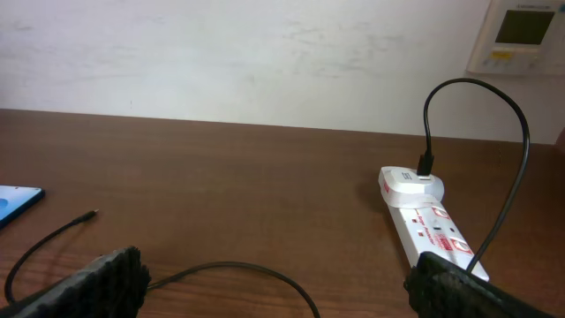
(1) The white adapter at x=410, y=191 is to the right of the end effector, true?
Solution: Yes.
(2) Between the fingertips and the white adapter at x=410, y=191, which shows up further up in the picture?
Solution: The white adapter at x=410, y=191.
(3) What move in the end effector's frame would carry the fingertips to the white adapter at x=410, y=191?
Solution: Right by 15.7 cm; down by 10.9 cm; forward by 22.7 cm.
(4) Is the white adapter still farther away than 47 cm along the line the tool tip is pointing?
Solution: No.
